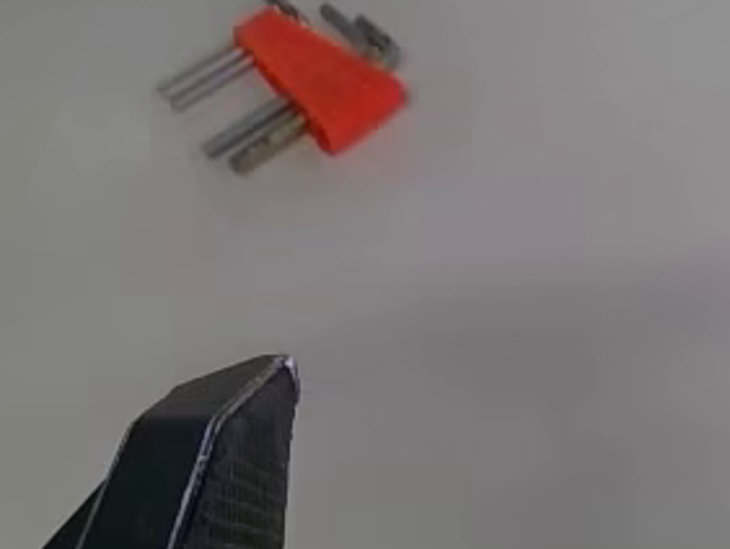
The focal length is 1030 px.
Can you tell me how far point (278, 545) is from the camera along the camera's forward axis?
90 millimetres

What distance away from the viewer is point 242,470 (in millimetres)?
78

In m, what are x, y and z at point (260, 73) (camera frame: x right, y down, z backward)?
(-0.032, -0.061, -0.315)

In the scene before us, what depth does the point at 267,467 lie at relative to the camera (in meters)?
0.087

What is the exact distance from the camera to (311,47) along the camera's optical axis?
31.7 cm

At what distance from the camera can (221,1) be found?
12.92 inches

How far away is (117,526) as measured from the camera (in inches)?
2.64

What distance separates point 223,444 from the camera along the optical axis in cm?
7.5

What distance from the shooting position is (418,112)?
1.050ft

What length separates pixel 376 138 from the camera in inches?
12.24
